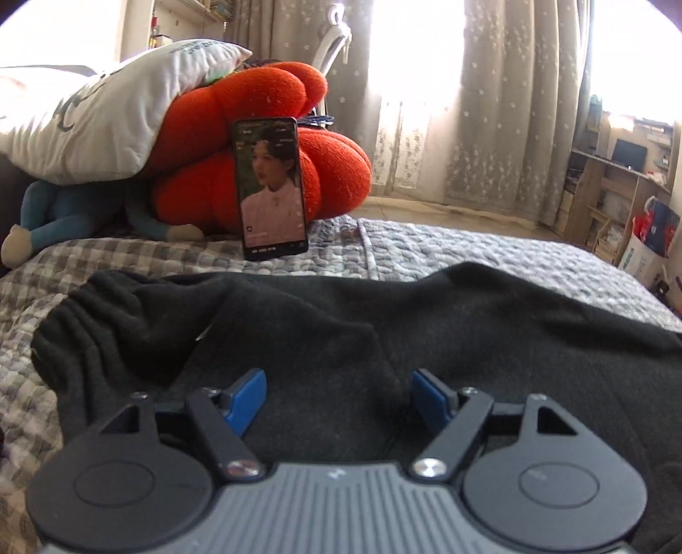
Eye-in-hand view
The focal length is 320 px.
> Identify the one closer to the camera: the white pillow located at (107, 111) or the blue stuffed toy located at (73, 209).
the white pillow
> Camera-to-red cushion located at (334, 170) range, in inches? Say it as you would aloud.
sixteen inches
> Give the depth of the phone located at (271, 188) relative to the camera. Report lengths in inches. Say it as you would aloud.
thirteen inches
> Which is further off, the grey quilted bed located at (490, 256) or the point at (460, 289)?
the grey quilted bed located at (490, 256)
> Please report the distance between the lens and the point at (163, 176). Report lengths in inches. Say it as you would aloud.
fifteen inches
